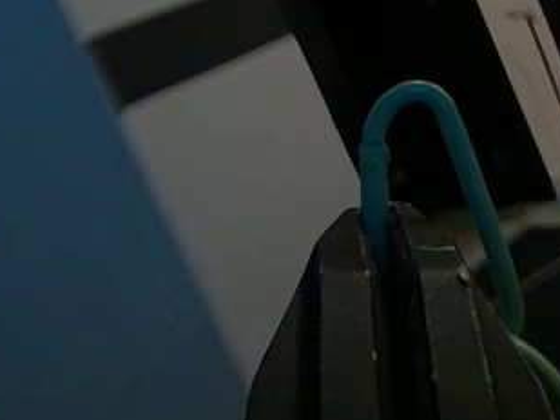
Which is nearer to the camera, would you say: the spot at pixel (405,238) or the spot at pixel (332,393)? Reply in plain English. -> Should be the spot at pixel (332,393).
Looking at this photo, what's the depth of the spot at pixel (443,373)? Reply in plain English. -> Close to 7 cm.
What depth does the camera see the spot at pixel (457,386) at? Reply in plain English. -> That's 7 cm.
What depth would a depth sensor at the camera report for the spot at pixel (299,321)? Reply in plain English. -> 8 cm.
Please compute the straight-line distance between the spot at pixel (405,238) and the spot at pixel (274,419). Reply in plain English. -> Straight line: 3 cm.
How far from the camera would you say the spot at pixel (274,419) is? Reply in plain English. -> Close to 7 cm.
